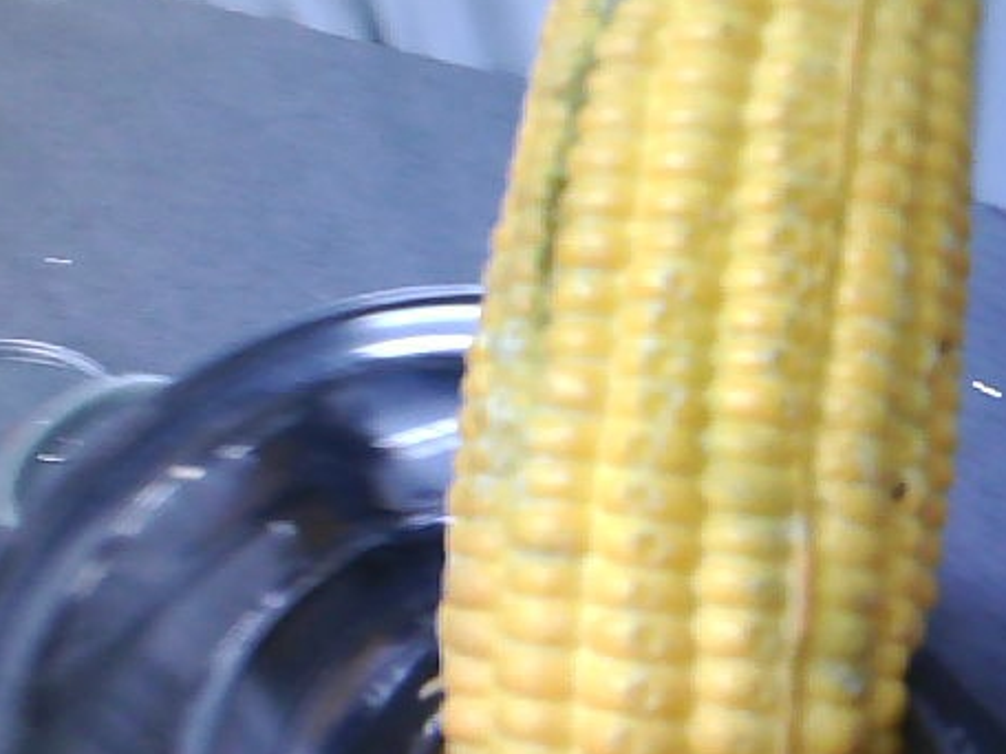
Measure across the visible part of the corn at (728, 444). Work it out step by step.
Physical span ≈ 4.0 cm
Edge pixels: (463, 422), (949, 463)
Span in pixels = √((949 - 463)² + (463 - 422)²) = 488 px
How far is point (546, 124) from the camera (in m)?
0.090
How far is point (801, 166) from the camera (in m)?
0.083
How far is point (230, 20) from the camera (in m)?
0.747
